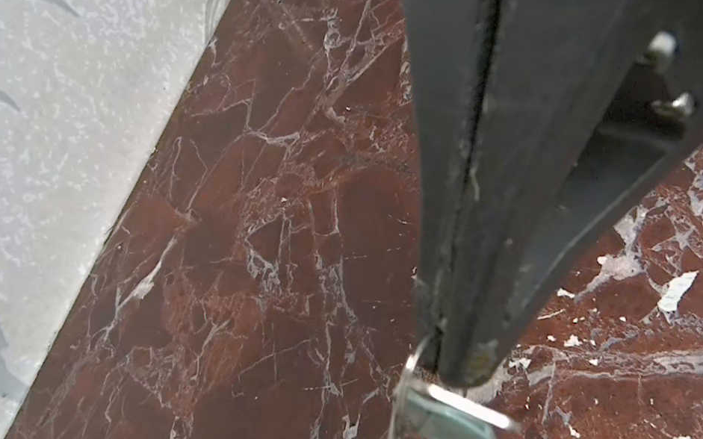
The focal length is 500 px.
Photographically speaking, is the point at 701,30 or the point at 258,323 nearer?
the point at 701,30

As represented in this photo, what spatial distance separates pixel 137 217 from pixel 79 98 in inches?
6.00

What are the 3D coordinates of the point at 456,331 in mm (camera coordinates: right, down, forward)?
(19, 19, 88)

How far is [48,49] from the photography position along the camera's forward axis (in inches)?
22.72

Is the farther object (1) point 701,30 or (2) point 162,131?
(2) point 162,131

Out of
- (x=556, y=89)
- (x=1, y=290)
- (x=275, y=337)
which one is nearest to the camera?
(x=556, y=89)

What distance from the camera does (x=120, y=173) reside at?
24.96 inches

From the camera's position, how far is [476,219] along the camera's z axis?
0.08 meters

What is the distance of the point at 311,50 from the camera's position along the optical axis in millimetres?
566

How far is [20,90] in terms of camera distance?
1.822 feet

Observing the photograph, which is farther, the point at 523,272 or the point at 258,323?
the point at 258,323

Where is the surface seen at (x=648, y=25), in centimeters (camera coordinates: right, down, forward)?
(4.0, -2.5, 6.6)

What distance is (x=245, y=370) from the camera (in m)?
0.40

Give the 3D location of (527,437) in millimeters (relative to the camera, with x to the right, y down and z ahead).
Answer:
(98, 112, 271)

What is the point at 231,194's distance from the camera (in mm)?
511

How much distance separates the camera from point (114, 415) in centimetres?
44.3

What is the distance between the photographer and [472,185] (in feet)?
0.27

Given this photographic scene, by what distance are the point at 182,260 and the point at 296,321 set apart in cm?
16.5

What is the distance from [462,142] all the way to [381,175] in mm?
340

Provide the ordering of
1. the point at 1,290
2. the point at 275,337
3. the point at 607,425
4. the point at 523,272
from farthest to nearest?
the point at 1,290 → the point at 275,337 → the point at 607,425 → the point at 523,272

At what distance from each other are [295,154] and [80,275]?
0.959ft

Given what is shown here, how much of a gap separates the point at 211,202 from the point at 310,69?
168 millimetres

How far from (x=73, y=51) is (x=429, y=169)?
0.63 m
